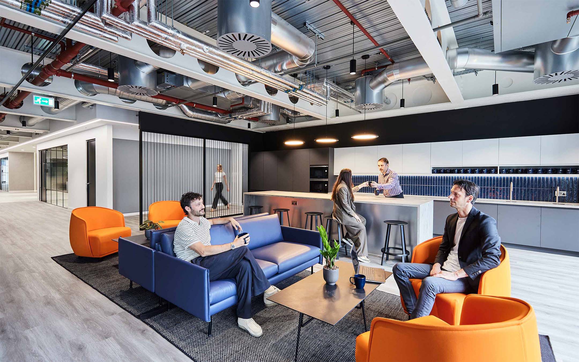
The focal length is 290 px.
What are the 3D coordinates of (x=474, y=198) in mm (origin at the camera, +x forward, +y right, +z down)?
(2646, 1698, 159)

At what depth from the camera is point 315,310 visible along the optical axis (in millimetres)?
2191

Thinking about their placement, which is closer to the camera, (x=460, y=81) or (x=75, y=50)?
(x=75, y=50)

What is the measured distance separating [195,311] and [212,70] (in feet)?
11.8

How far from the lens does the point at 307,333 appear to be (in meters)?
2.66

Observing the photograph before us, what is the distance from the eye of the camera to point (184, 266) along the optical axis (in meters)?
2.67

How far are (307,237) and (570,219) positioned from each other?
192 inches

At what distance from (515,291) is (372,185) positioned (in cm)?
251

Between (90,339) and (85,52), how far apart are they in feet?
13.1

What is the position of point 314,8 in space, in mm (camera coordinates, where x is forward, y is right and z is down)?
(3695, 314, -2207)

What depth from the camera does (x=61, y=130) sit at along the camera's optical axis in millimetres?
9945

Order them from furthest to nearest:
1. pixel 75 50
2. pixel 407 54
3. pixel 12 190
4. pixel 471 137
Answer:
pixel 12 190
pixel 471 137
pixel 407 54
pixel 75 50

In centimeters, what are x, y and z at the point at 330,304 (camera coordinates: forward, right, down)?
(228, 33, 98)

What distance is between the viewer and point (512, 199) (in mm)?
6070

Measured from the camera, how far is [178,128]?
26.9 ft

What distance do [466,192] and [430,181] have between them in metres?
4.78

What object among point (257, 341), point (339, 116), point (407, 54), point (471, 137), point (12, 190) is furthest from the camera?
point (12, 190)

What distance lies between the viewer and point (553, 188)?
5.72 metres

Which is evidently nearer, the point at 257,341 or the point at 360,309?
the point at 257,341

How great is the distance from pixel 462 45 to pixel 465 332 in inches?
203

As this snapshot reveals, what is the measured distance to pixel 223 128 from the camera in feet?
31.0

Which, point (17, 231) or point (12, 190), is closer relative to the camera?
point (17, 231)

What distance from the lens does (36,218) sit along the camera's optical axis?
887cm
